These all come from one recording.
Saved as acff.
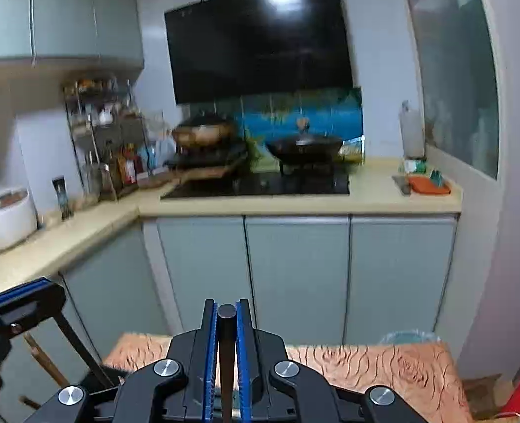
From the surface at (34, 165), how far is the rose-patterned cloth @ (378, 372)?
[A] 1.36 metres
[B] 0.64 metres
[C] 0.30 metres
A
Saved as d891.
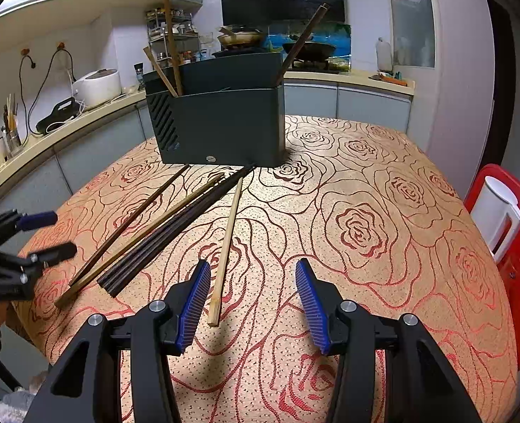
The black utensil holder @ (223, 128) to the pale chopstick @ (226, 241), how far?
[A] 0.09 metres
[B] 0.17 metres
B
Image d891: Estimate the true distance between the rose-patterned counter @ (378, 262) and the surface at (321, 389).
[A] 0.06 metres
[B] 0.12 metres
B
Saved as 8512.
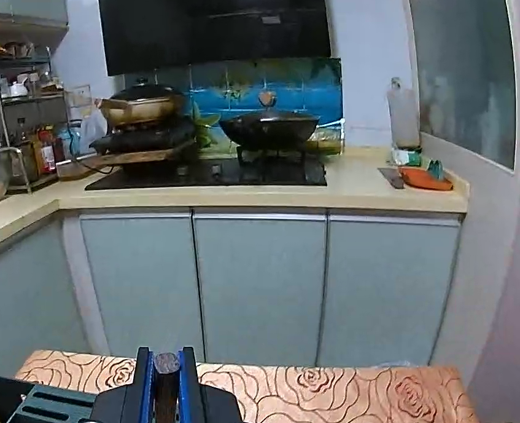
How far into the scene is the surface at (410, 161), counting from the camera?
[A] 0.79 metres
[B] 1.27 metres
B
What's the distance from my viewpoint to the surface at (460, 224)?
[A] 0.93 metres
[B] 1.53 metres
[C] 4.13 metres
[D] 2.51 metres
A
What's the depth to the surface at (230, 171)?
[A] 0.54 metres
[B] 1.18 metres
B
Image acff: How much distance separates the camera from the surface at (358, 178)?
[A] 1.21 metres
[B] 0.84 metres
A
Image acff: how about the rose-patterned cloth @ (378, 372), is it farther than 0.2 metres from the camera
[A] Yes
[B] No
A
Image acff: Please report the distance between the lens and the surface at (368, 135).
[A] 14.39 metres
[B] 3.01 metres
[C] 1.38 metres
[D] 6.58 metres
C
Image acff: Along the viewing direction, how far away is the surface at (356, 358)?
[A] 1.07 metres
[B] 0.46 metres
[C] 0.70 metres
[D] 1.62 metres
B
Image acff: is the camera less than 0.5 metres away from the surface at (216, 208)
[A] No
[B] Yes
A
